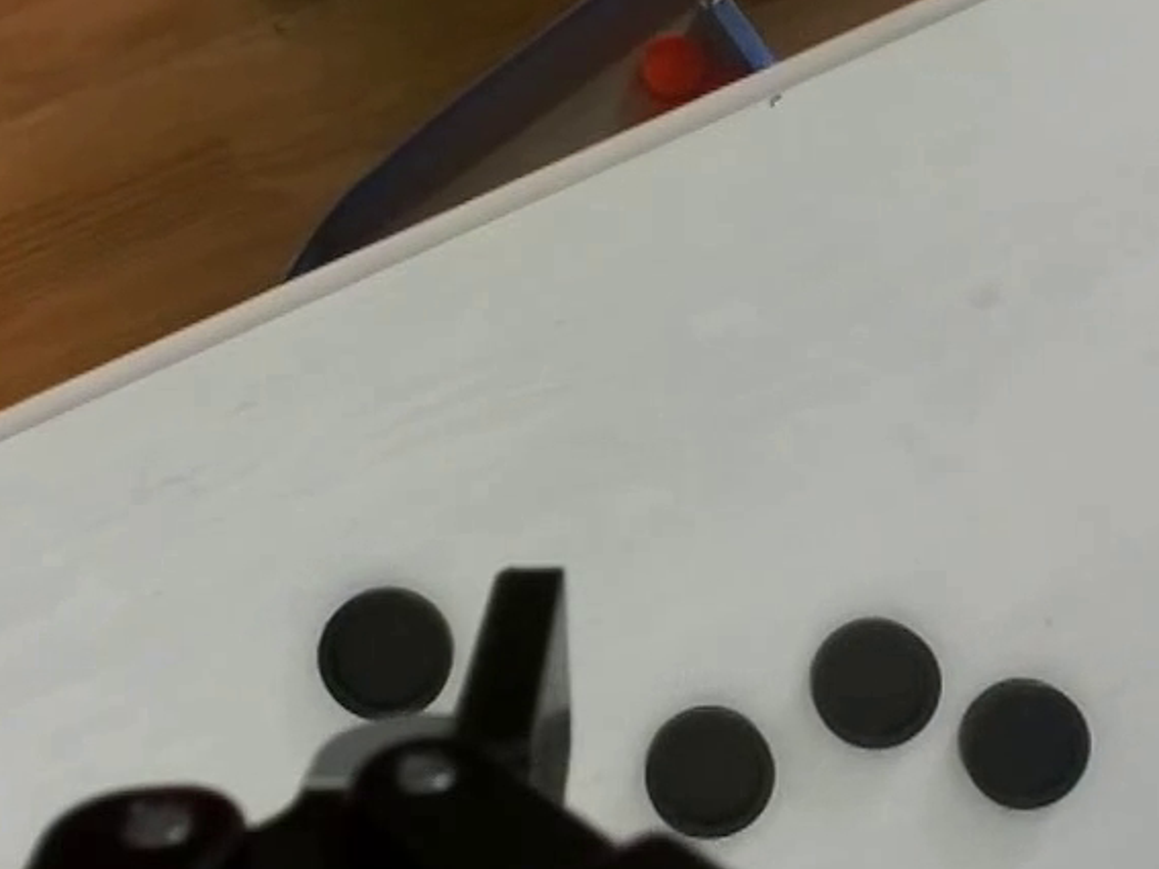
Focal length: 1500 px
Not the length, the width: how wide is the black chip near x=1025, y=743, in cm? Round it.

approximately 3 centimetres

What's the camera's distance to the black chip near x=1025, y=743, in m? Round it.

approximately 0.36 metres

